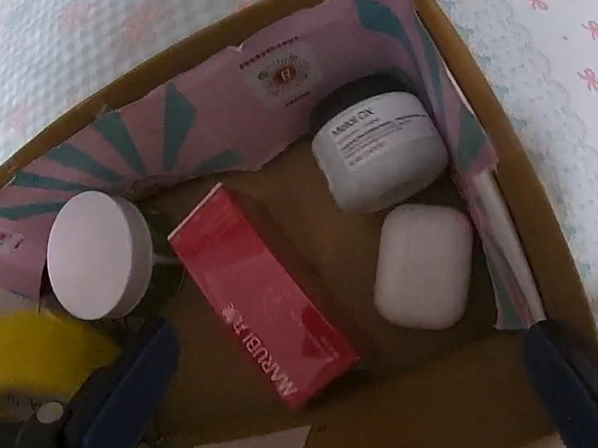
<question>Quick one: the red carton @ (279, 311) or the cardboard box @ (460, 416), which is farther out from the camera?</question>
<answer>the red carton</answer>
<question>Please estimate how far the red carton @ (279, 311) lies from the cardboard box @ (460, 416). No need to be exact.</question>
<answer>4 inches</answer>
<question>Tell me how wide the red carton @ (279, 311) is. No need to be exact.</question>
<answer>2 inches</answer>
